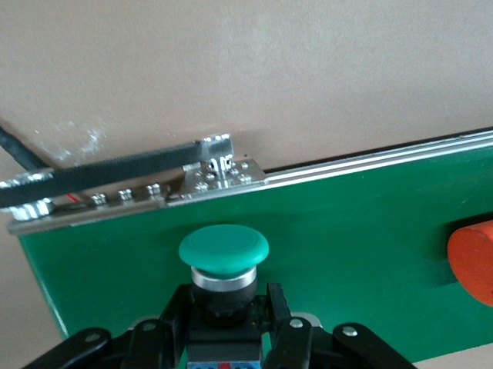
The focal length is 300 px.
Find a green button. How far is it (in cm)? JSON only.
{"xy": [223, 249], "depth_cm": 12.7}
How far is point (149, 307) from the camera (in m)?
0.170
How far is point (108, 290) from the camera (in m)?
0.164
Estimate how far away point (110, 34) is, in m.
0.189
